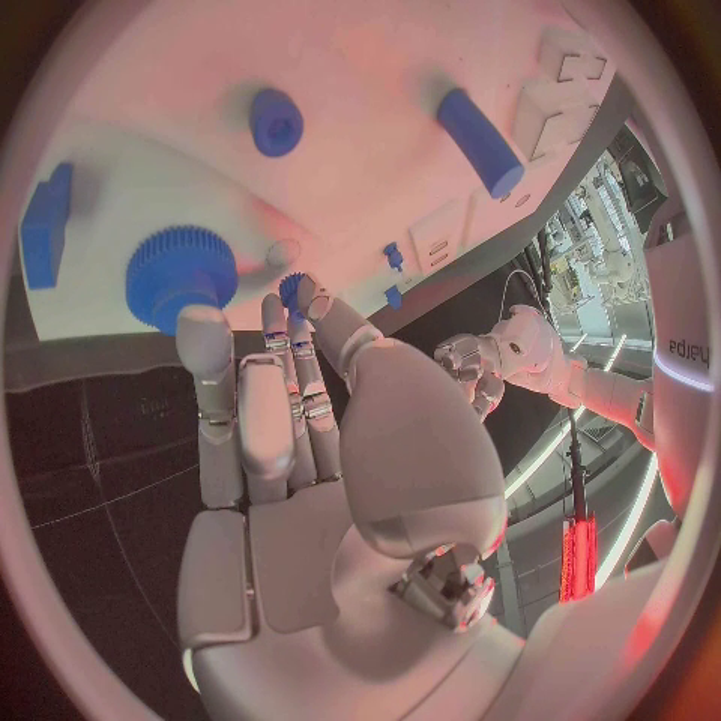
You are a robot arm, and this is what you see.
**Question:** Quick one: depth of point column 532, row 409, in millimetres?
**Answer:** ~1026 mm

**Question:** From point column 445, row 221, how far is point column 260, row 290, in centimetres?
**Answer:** ~16.5 cm

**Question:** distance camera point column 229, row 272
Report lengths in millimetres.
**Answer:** ~89 mm

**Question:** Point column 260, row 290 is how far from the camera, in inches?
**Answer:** ~5.5 in

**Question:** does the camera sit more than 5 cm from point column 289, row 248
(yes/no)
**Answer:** yes

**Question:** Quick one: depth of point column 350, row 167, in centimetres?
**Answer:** ~7.3 cm

